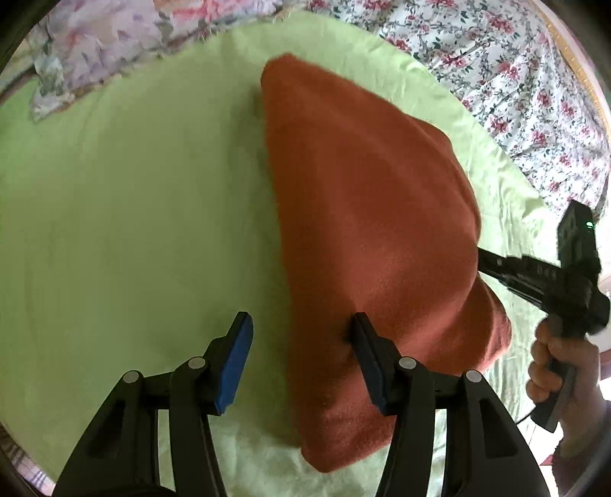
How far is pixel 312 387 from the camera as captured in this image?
105mm

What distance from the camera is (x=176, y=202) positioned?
0.13 m

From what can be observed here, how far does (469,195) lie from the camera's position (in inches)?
7.39

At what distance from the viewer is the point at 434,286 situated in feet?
0.45

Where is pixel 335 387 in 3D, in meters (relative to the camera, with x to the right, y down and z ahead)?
(0.017, 0.064, 0.103)

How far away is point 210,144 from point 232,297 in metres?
0.11

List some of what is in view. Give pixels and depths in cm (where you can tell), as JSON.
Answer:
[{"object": "light green sheet", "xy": [134, 214], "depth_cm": 12.0}, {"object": "floral bedding", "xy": [497, 69]}]

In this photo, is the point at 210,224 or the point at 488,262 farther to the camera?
the point at 488,262

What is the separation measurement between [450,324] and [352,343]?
0.10 meters

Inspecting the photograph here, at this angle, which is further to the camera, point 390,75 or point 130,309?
point 390,75

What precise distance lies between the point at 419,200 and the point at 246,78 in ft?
0.68

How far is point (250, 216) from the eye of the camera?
14.7 cm

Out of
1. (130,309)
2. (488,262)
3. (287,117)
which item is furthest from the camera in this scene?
(488,262)

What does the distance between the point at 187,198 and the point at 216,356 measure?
103 mm

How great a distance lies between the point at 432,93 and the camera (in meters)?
0.29

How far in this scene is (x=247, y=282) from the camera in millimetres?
134

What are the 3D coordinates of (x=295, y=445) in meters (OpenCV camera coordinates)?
(-0.004, 0.117, 0.111)

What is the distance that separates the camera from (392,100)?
0.26 m
